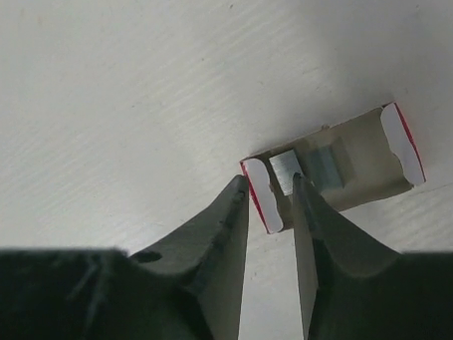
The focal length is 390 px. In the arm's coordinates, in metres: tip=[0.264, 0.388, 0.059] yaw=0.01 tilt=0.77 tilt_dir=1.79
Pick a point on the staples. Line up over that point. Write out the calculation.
Staples: at (286, 167)
Spot straight below the gripper: (286, 165)
Error right in the picture ~ -0.001 m
Error up in the picture ~ -0.001 m
Picture right, in the arm's axes = (cos(yaw), sin(yaw)) = (cos(0.01), sin(0.01)) = (1.000, 0.010)
Picture up, in the arm's axes = (-sin(yaw), cos(yaw)) = (-0.010, 1.000)
Move = error right * picture right + error up * picture up = -0.001 * (1.000, 0.010) + (-0.001) * (-0.010, 1.000) = (-0.001, -0.001) m
New position = tip + move = (0.264, 0.388) + (-0.001, -0.001) = (0.263, 0.387) m
Distance to move = sqrt((-0.001)**2 + (-0.001)**2) = 0.001 m
Lined up before moving (within 0.02 m)? 0.001 < 0.02, so yes
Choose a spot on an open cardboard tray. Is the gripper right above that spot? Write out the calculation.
Open cardboard tray: at (368, 157)
Spot straight below the gripper: (286, 165)
Error right in the picture ~ 0.037 m
Error up in the picture ~ 0.005 m
Picture right, in the arm's axes = (cos(yaw), sin(yaw)) = (cos(0.01), sin(0.01)) = (1.000, 0.010)
Picture up, in the arm's axes = (-sin(yaw), cos(yaw)) = (-0.010, 1.000)
Move = error right * picture right + error up * picture up = 0.037 * (1.000, 0.010) + 0.005 * (-0.010, 1.000) = (0.037, 0.005) m
New position = tip + move = (0.264, 0.388) + (0.037, 0.005) = (0.301, 0.393) m
Distance to move = sqrt(0.037**2 + 0.005**2) = 0.037 m
Lined up (within 0.02 m)? 0.037 >= 0.02, so no
